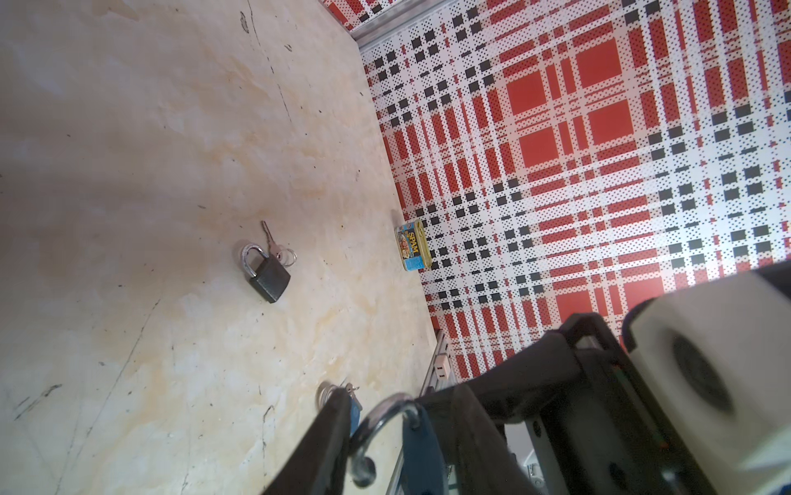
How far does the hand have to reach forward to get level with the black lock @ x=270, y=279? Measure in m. 0.150 m.
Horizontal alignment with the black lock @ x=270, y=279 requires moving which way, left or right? Left!
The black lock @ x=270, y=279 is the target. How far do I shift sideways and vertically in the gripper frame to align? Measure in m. 0.115 m left, 0.050 m down.
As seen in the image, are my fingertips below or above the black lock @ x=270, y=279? Below.
